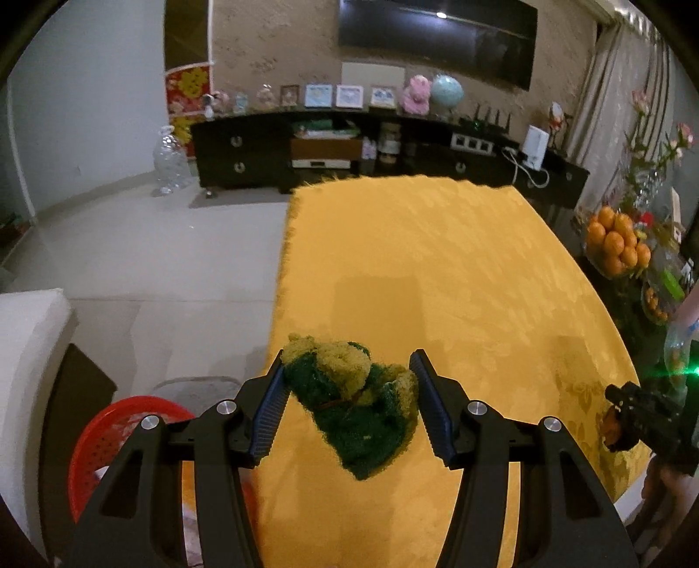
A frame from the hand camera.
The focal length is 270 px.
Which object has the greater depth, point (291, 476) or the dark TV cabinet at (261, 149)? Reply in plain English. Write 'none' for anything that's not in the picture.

The dark TV cabinet at (261, 149) is deeper.

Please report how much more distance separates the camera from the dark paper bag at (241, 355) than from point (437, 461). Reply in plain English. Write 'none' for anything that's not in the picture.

none

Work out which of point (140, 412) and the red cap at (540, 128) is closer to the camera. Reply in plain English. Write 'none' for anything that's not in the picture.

none

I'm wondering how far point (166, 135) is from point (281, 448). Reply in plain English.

Straight line: 180.9 cm.

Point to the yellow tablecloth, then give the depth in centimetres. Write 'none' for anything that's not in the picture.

(428, 271), 34.5 cm

